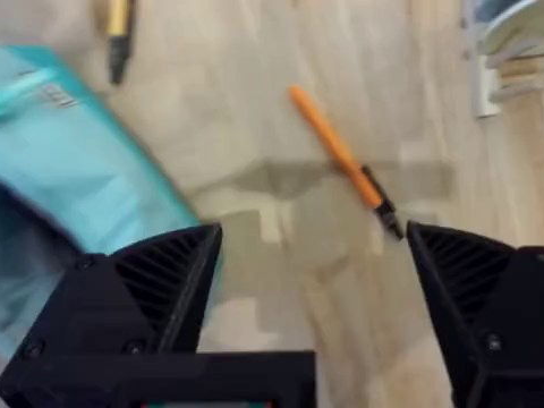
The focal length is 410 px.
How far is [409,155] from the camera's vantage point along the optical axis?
0.321 metres

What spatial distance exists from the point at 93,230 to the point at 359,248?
0.627 ft

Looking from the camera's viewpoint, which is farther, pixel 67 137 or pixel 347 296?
pixel 347 296

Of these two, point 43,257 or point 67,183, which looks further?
point 43,257

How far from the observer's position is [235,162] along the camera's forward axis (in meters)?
0.323

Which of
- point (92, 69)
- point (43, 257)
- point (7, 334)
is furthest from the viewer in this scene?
point (92, 69)

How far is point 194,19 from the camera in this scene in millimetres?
313

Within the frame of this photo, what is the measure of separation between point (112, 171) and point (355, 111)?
17.9 cm

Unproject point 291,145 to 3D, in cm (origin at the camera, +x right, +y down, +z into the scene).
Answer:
(1.6, -4.5, 32.1)

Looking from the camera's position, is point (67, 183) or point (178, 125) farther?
point (178, 125)

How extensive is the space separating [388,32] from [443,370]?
278 millimetres

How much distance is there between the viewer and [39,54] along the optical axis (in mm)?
298

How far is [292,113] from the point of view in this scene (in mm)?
319

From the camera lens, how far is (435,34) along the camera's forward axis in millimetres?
311

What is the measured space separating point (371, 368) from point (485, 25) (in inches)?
11.13

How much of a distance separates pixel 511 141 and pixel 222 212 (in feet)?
0.782

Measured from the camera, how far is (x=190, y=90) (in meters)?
0.318

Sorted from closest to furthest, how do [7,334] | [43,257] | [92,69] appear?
[7,334]
[43,257]
[92,69]

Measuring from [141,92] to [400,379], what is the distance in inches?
12.13

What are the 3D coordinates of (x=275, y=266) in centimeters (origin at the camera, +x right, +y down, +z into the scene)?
(0.4, 5.0, 33.1)

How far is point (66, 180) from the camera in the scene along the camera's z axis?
25.2 centimetres

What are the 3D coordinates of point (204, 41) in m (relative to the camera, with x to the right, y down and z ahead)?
(-0.050, -0.122, 0.314)

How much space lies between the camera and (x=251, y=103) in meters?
0.319
